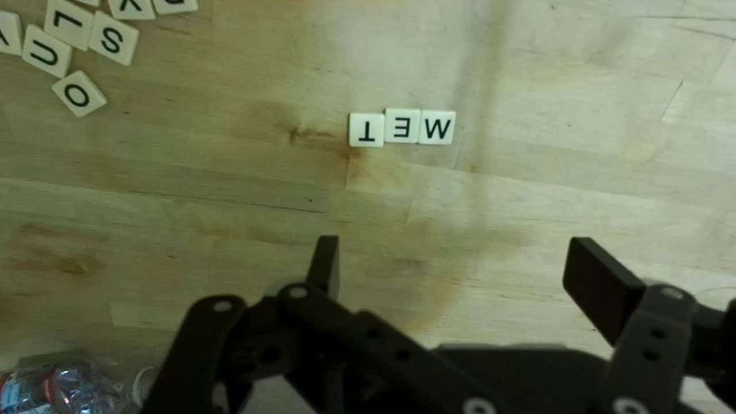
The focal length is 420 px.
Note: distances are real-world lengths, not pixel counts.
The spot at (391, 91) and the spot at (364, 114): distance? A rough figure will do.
2 centimetres
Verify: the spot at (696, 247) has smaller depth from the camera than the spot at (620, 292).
no
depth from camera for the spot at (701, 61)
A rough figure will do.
21 centimetres
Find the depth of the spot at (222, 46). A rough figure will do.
20 centimetres
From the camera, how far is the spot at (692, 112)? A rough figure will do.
23 centimetres
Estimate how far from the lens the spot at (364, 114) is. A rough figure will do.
22 centimetres
